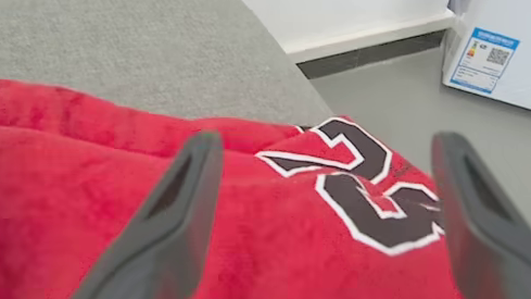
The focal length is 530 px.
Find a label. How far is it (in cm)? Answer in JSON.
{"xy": [489, 50], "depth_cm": 80.3}
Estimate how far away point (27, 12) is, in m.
0.30
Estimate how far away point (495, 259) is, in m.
0.08
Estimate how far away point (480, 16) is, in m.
0.77
